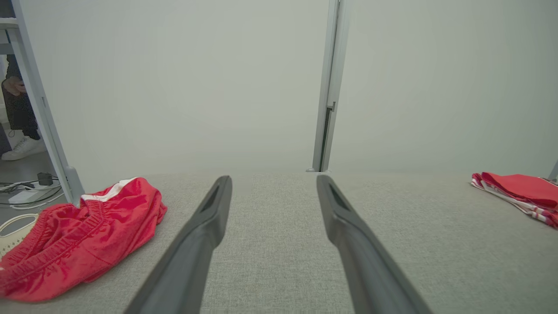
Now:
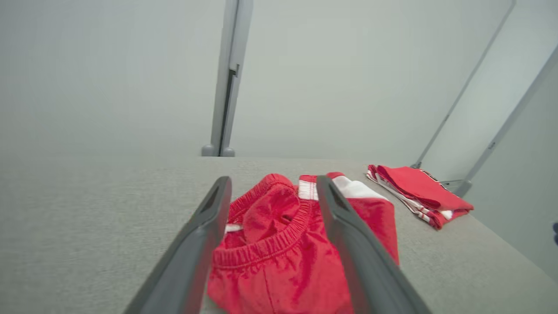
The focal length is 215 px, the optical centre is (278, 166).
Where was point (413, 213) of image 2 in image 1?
[526, 214]
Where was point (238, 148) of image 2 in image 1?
[335, 171]
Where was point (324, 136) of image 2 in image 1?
[420, 155]
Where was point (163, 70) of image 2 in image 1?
[280, 114]
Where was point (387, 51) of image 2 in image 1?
[481, 64]
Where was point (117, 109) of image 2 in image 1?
[249, 145]
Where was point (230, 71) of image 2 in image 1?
[327, 108]
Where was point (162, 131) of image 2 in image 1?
[277, 159]
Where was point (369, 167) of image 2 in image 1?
[474, 176]
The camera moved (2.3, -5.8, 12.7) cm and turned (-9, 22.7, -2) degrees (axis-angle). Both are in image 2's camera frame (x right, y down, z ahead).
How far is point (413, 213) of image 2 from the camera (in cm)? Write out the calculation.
Match in image 1: (526, 214)
Lens distortion: too large to triangulate
Estimated depth ~ 39.4 cm
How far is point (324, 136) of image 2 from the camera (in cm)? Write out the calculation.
Match in image 1: (420, 155)
Lens distortion: small
Without the rotation = (420, 155) rotated by (9, -22.7, 2) degrees = (321, 127)
Disparity in y = 127 - 136 = -9 px, too small to triangulate
Estimated depth ~ 85.9 cm
